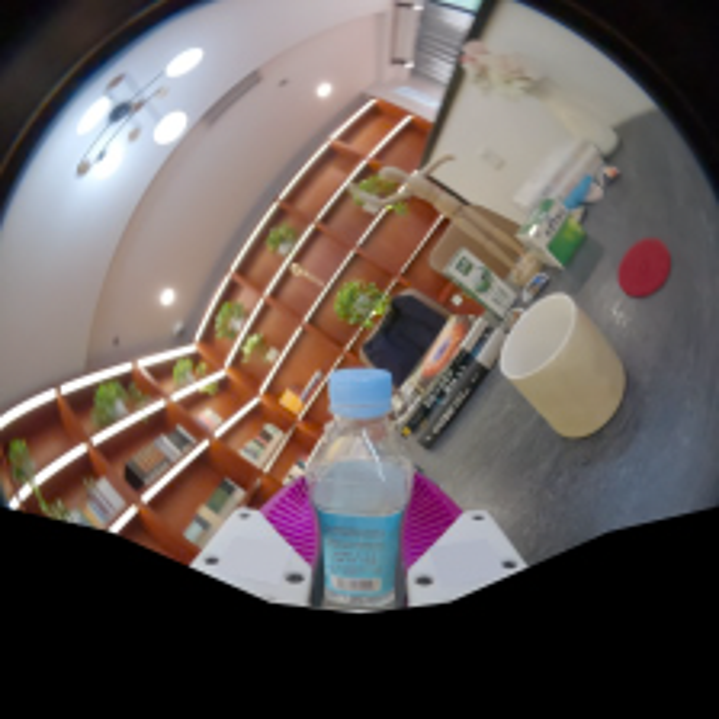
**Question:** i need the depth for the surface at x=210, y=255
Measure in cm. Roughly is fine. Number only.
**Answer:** 215

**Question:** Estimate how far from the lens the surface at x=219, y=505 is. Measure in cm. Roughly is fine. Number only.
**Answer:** 140

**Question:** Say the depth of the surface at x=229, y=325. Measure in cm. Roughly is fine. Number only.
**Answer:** 242

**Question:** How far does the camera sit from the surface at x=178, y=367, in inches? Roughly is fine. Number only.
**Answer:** 81

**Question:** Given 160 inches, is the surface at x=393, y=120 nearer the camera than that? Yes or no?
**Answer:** yes

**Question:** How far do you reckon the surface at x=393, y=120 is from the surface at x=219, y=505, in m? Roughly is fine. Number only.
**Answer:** 3.69

